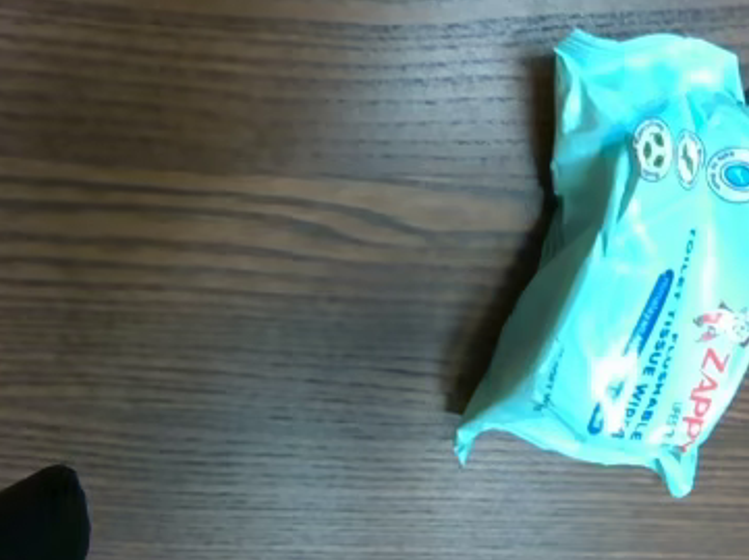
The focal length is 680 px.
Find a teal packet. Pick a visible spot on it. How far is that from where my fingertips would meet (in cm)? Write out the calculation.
Where the fingertips would meet: at (422, 505), depth ≈ 9.5 cm
Teal packet: at (689, 169), depth ≈ 15.9 cm
Ahead = object depth - fingertip depth = 15.9 - 9.5 = 6.4 cm
Right of the fingertips ≈ 6.3 cm
Down from the fingertips ≈ -5.7 cm
Total distance = √(ahead² + right² + down²) = √(6.4² + 6.3² + (-5.7)²) = 10.6 cm
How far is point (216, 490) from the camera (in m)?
0.212
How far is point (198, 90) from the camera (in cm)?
17.5
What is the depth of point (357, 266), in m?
0.193
